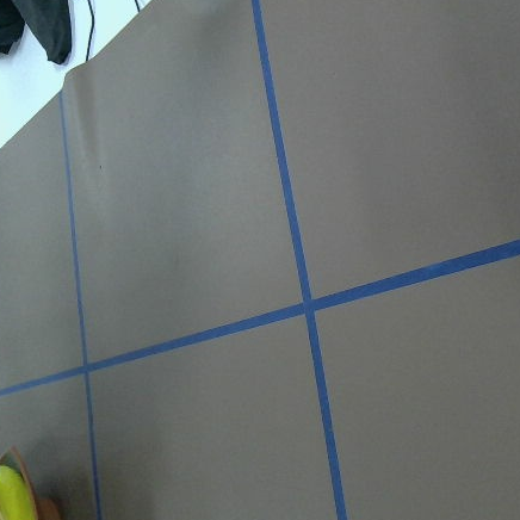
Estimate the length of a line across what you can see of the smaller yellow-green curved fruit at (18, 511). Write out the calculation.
Actual size ≈ 3.8 cm
Endpoints: (5, 515), (33, 507)
Size in the image = √((33 - 5)² + (515 - 507)²) = 29 px
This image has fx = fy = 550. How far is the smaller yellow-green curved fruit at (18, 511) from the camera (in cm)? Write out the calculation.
Distance = focal length · actual size / size in the image = 550 · 3.8 / 29 = 72.1 cm
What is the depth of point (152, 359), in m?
0.628
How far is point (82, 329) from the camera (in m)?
0.730
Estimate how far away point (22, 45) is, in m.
1.140
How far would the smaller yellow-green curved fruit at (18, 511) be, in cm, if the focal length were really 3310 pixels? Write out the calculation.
Distance = focal length · actual size / size in the image = 3310 · 3.8 / 29 = 433.7 cm
